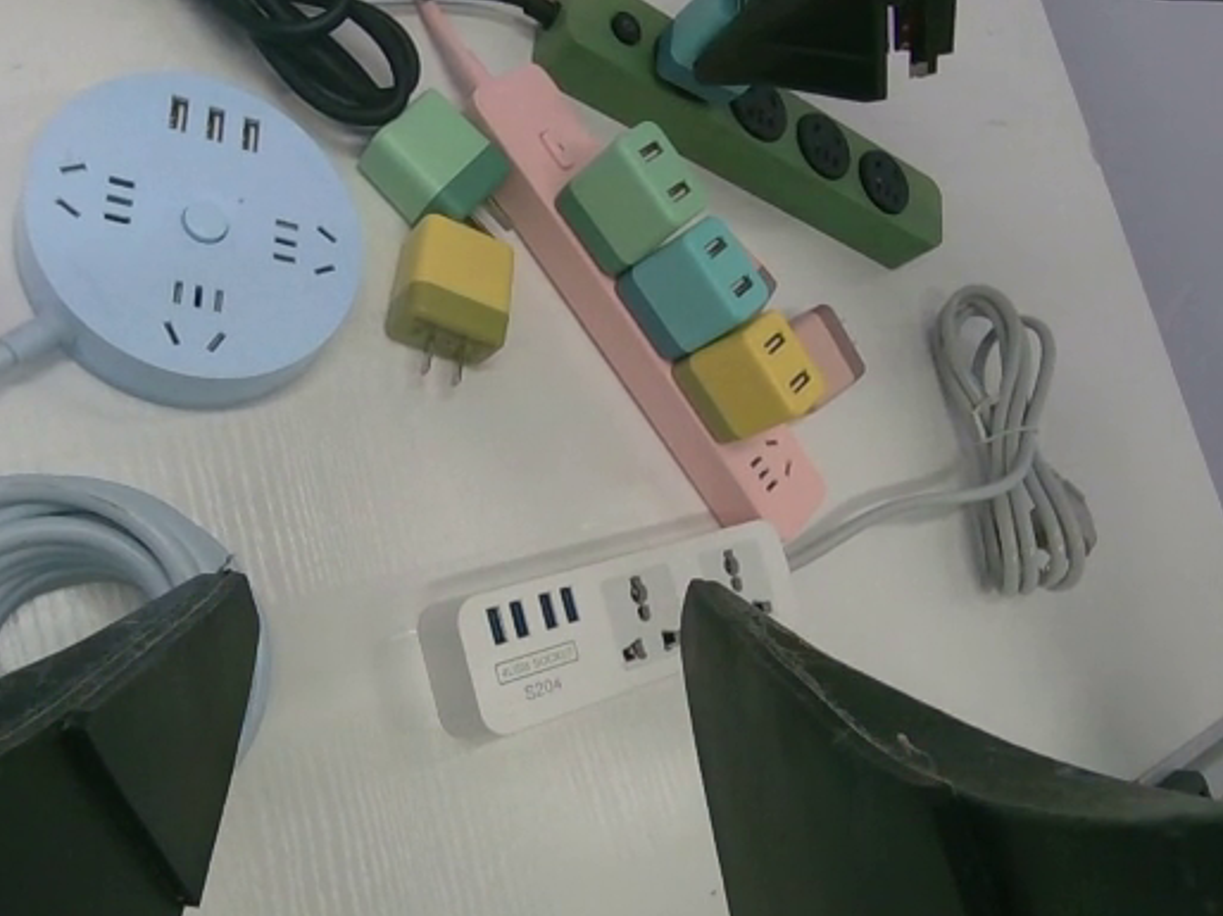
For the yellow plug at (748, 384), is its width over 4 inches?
no

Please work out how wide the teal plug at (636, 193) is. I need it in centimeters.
about 4.8 centimeters

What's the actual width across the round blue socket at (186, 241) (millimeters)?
about 106 millimeters

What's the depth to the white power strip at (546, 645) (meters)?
about 0.325 meters

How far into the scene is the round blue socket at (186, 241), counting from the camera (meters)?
about 0.295 meters

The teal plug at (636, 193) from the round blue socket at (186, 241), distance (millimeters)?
about 160 millimeters

